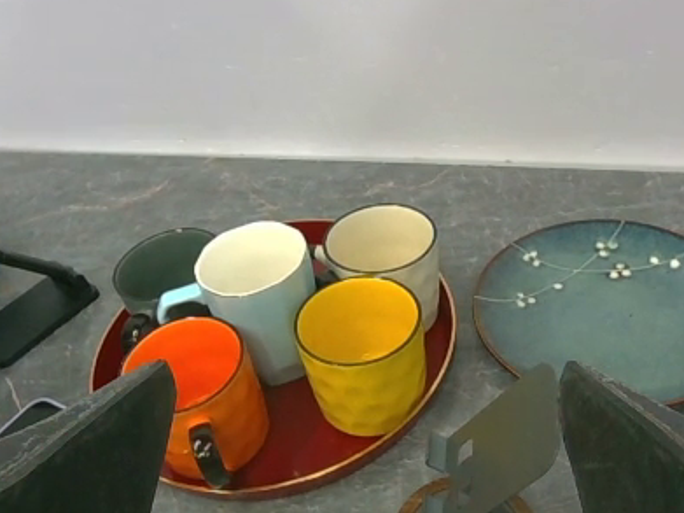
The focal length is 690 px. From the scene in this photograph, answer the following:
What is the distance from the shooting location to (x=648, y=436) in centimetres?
9.9

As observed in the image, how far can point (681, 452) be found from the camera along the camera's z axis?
0.090 meters

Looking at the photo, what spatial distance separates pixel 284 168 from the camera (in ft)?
2.673

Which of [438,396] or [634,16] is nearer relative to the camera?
[438,396]

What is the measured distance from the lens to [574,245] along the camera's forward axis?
1.959 feet

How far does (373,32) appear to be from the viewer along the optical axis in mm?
733

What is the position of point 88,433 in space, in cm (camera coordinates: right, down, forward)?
(-4.0, 2.8, 10.7)

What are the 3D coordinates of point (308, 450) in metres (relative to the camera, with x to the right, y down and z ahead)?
(-0.024, 0.140, 0.488)

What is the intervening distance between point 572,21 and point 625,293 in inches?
11.05

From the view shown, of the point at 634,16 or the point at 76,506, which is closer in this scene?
the point at 76,506

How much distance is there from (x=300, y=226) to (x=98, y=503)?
22.41 inches

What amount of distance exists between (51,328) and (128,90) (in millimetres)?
361

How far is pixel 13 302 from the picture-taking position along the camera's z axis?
69.9 centimetres

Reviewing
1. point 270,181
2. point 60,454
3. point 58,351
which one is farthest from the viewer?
point 270,181

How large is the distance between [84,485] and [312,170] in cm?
70.8

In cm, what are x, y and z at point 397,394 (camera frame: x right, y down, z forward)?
(3.8, 9.5, 46.4)

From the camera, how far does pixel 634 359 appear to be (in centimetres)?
49.9

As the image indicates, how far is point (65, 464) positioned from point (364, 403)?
372mm

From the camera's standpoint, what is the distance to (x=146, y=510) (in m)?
0.132

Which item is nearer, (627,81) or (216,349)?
(216,349)

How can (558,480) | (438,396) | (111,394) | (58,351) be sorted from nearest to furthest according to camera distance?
(111,394), (558,480), (438,396), (58,351)

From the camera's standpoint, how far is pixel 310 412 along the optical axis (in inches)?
20.26

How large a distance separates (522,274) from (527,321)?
0.173 ft
